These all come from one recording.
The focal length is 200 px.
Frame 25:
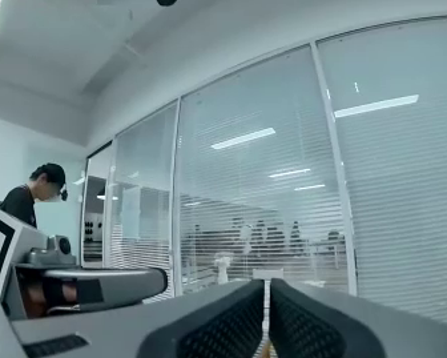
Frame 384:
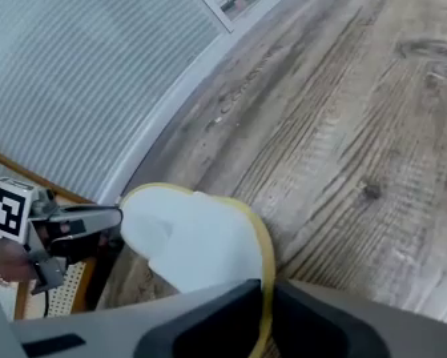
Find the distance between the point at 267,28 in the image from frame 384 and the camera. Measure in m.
0.55 meters.

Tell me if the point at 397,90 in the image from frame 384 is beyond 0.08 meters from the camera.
Yes.

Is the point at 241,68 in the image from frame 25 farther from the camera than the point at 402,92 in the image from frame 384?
Yes.

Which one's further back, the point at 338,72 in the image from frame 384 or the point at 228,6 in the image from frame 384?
The point at 228,6 in the image from frame 384.

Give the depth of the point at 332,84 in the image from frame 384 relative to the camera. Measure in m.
0.21 meters.

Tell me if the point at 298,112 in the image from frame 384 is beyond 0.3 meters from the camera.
No.

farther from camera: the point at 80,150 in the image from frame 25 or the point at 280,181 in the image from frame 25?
The point at 80,150 in the image from frame 25.

